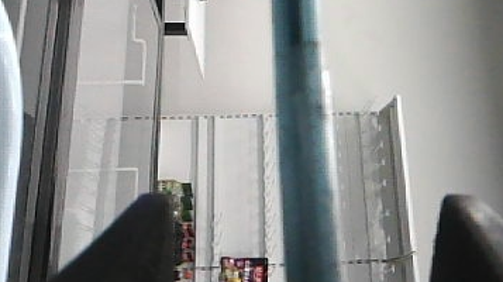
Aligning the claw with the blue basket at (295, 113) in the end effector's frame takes 0.003 meters to the left and 0.024 meters up.
